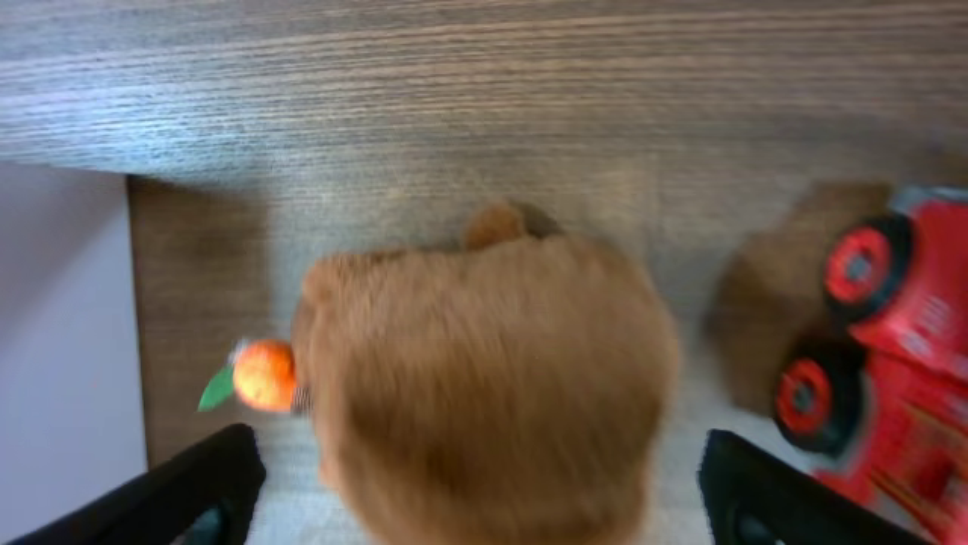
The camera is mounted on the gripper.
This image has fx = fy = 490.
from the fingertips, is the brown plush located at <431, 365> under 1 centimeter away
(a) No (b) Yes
(a)

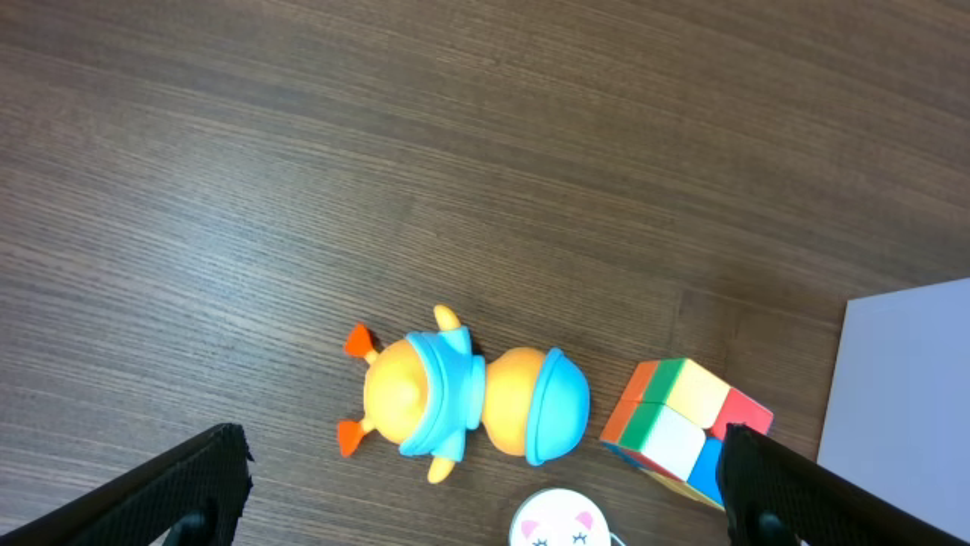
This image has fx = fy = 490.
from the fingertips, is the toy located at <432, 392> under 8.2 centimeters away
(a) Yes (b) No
(b)

